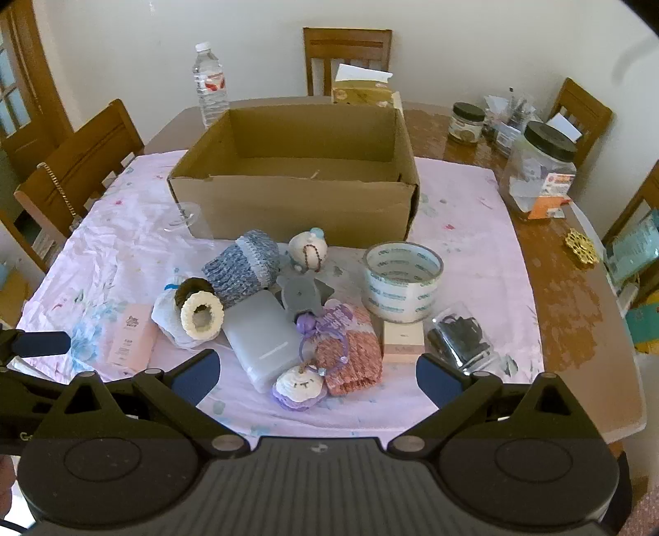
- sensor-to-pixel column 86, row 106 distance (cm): 127.9
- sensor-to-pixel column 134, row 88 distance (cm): 123.1
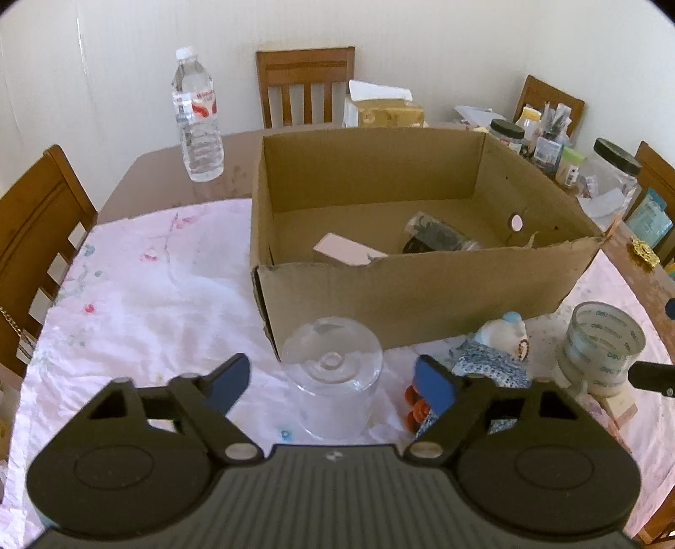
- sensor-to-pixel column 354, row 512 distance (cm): 4.3
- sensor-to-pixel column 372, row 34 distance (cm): 95.5
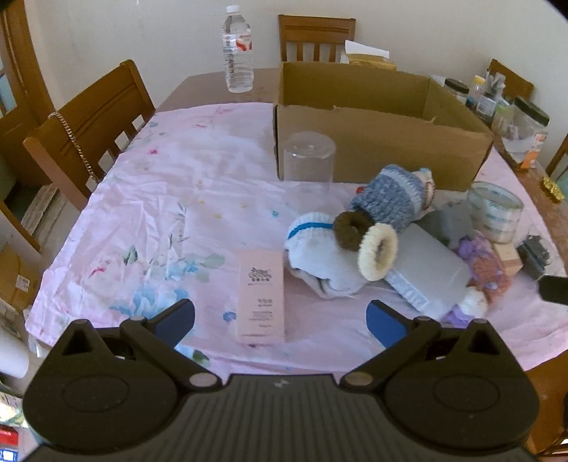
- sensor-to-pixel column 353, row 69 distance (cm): 38.3
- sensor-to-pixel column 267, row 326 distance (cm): 19.3
